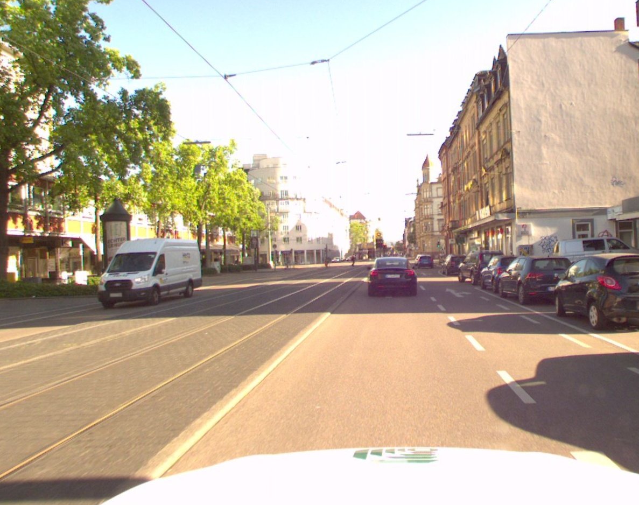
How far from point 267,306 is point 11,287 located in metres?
17.6

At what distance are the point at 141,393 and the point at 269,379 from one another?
1.55m

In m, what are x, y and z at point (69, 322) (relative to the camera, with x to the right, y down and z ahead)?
(-7.15, 2.03, 16.48)

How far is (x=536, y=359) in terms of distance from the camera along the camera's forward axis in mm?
7512

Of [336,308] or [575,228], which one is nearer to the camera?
[336,308]

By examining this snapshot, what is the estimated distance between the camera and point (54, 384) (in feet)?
24.5

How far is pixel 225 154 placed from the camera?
194 feet

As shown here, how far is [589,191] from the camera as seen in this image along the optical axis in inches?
1255

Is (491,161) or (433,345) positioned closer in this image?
(433,345)

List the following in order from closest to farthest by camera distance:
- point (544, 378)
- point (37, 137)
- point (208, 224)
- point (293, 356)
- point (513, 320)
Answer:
1. point (544, 378)
2. point (293, 356)
3. point (513, 320)
4. point (37, 137)
5. point (208, 224)

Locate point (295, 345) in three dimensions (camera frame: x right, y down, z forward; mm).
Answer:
(-343, 1616, 9326)

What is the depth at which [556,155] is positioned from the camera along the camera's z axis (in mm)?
32679

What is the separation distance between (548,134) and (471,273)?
13.6 m

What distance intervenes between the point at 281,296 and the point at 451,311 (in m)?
8.25

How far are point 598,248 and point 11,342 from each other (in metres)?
24.8

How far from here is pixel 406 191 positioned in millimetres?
58690

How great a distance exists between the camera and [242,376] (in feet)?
23.4

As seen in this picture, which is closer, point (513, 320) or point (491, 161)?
point (513, 320)

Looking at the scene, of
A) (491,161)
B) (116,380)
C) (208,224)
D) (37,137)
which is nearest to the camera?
(116,380)

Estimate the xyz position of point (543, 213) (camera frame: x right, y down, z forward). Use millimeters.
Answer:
(14936, -2548, 32800)

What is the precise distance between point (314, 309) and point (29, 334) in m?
7.12

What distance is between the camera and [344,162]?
76.7 ft

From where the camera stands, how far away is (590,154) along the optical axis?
106 feet
